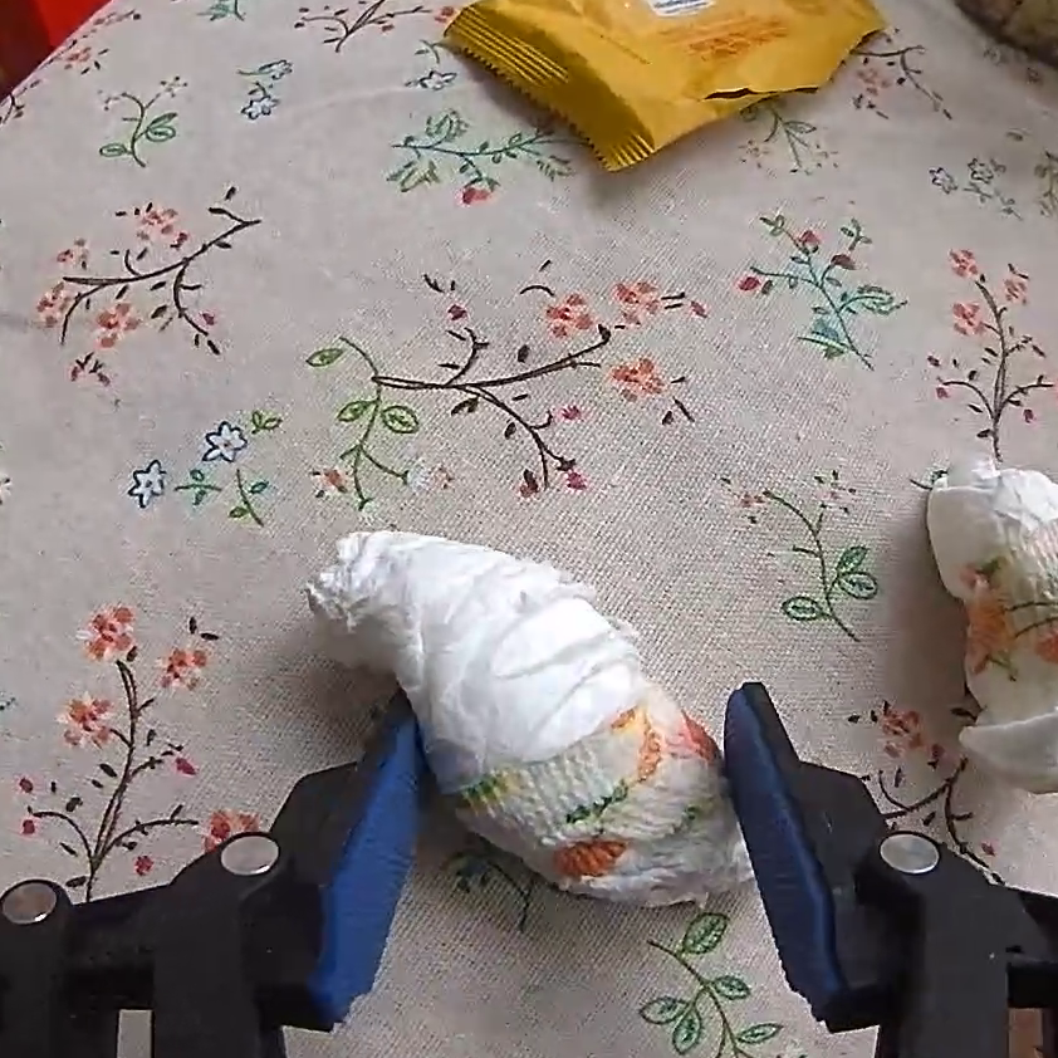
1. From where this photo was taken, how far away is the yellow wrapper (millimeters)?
179 mm
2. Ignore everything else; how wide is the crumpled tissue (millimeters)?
37 mm
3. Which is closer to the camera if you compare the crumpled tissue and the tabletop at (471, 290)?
The crumpled tissue
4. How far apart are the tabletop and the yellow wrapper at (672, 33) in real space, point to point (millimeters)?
98 mm
